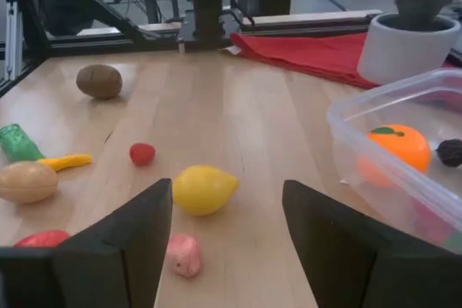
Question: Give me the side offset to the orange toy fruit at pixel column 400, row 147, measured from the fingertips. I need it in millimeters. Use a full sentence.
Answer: Relative to the jaws, the side-to-side position of the orange toy fruit at pixel column 400, row 147 is 153mm to the right.

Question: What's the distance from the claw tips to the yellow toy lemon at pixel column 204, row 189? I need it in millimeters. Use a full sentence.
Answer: The yellow toy lemon at pixel column 204, row 189 lies roughly 118mm from the fingertips.

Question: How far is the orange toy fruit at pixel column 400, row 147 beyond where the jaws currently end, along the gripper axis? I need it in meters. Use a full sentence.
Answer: The along-axis distance from the fingertips to the orange toy fruit at pixel column 400, row 147 works out to 0.117m.

